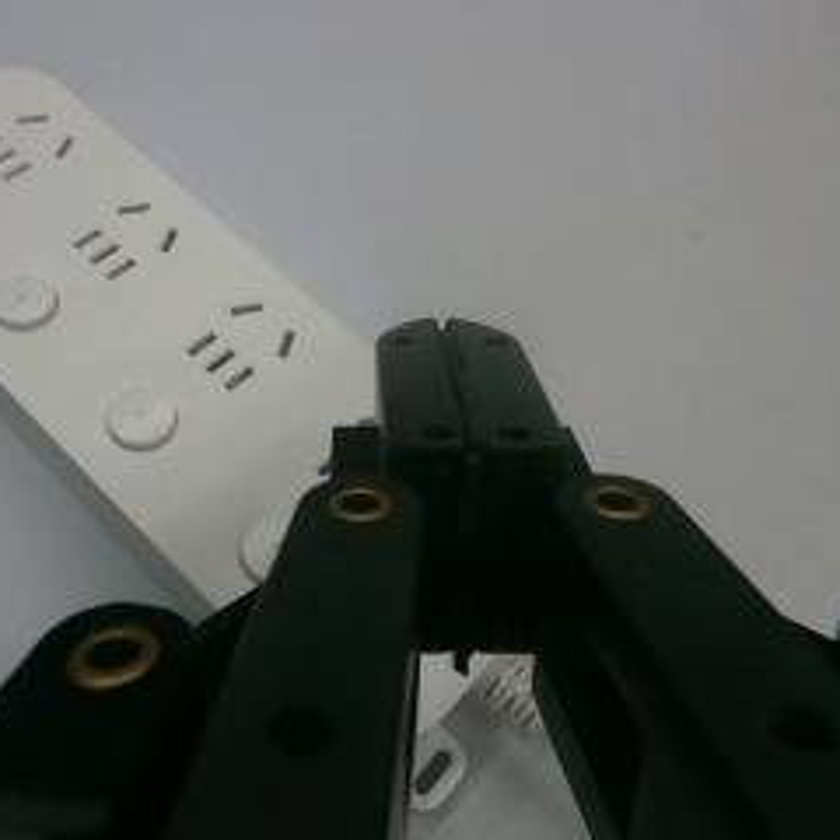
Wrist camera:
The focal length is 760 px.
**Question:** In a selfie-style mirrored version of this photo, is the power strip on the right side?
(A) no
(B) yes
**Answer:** (B) yes

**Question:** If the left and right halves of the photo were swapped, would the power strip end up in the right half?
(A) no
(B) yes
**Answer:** (B) yes

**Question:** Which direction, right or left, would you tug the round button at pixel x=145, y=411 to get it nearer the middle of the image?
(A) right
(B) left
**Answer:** (A) right

